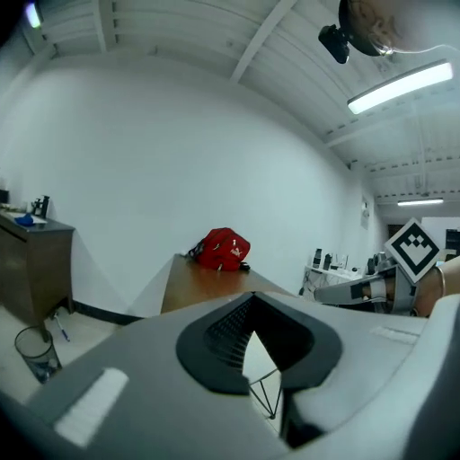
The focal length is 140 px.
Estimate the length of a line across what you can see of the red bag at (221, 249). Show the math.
Physical size ≈ 31.4 cm
Opposite edges: (202, 239), (241, 260)
Size in the image = sqrt((241 - 202)^2 + (260 - 239)^2) = 44 px
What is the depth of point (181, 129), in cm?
93.3
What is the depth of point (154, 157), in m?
0.868
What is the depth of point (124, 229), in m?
0.799
